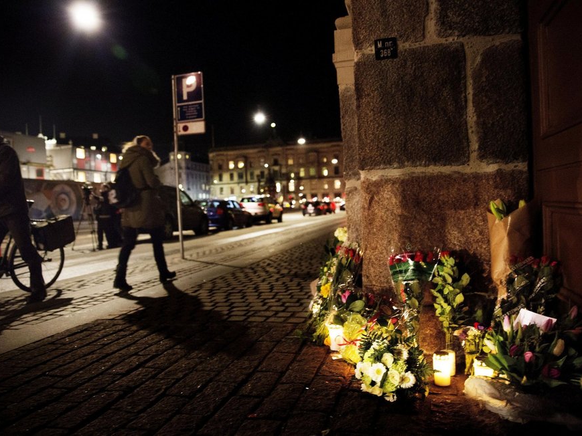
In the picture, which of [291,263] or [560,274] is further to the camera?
[291,263]

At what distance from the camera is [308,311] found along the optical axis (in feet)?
13.6

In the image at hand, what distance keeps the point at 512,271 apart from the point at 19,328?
4214 mm

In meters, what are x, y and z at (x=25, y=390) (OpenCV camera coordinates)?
(-1.61, 1.05, 2.72)

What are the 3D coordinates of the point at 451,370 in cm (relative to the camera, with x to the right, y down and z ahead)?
(93, 88, 265)

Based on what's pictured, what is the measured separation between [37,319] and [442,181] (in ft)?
13.4

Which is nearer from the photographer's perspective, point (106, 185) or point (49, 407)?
point (49, 407)

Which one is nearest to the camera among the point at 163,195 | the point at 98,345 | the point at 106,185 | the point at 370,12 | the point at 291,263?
the point at 370,12

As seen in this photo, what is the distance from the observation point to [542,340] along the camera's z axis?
2.24 meters

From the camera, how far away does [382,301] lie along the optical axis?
3.05 meters

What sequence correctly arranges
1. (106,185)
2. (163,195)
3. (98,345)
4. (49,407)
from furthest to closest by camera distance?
1. (163,195)
2. (106,185)
3. (98,345)
4. (49,407)

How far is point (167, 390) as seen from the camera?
266cm

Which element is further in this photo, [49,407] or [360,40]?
[360,40]

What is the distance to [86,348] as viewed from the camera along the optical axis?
11.5 ft

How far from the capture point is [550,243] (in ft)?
8.59

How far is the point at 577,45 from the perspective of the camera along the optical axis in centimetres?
222

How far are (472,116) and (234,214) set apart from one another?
65.0 feet

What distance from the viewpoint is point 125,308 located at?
4841mm

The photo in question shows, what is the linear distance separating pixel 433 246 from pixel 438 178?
16.9 inches

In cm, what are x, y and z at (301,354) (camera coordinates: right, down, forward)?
(7, 96, 319)

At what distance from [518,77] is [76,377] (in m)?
3.32

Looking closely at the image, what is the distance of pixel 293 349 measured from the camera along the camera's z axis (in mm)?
3303

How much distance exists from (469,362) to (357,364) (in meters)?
0.67
